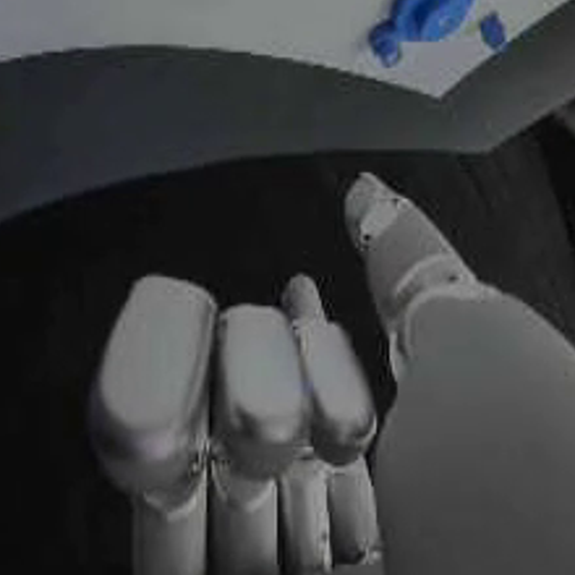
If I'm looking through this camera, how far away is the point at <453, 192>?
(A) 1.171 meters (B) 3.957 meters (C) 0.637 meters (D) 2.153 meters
A
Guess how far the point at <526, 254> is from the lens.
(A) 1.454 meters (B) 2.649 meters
A
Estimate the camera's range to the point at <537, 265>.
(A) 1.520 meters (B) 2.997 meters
A
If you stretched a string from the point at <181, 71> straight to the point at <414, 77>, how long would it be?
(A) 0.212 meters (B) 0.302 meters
A
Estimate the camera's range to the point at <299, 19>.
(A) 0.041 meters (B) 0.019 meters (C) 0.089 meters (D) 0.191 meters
D
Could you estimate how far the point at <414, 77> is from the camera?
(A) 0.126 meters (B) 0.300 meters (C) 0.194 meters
B
